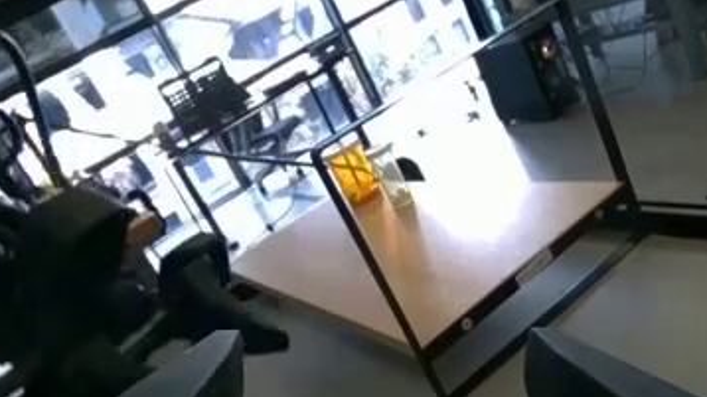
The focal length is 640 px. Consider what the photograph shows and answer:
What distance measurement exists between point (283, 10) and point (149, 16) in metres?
0.669

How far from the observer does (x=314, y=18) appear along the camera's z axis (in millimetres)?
3424

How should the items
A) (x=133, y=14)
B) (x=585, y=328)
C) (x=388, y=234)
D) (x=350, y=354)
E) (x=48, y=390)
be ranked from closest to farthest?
(x=48, y=390), (x=585, y=328), (x=350, y=354), (x=388, y=234), (x=133, y=14)

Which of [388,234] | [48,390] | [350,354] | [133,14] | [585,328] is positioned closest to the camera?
[48,390]

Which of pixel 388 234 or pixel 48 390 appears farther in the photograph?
pixel 388 234

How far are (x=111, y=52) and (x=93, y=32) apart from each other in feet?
0.397

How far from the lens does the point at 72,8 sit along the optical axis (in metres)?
3.176

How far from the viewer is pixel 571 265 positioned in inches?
18.74

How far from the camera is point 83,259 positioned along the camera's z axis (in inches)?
13.52

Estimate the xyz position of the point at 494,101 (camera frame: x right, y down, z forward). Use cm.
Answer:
(73.0, -49.3, 339.9)

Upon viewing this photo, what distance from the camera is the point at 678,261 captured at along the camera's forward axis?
42.6cm

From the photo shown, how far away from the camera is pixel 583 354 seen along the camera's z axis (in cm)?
9.5

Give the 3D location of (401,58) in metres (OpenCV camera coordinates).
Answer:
(0.256, -0.735, 3.503)

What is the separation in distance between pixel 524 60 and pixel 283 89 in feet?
3.944

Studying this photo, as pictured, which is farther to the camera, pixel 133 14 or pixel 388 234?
pixel 133 14

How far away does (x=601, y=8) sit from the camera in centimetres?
351.6

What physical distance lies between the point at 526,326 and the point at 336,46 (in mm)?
3155

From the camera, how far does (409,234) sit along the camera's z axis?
0.572 metres

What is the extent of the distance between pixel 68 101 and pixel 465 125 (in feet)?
6.670

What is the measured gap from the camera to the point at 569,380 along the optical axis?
0.298ft

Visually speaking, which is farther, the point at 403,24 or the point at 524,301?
the point at 403,24

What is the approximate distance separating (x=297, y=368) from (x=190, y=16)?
3052 millimetres

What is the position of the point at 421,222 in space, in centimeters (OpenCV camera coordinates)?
(6.2, 2.2, 58.5)
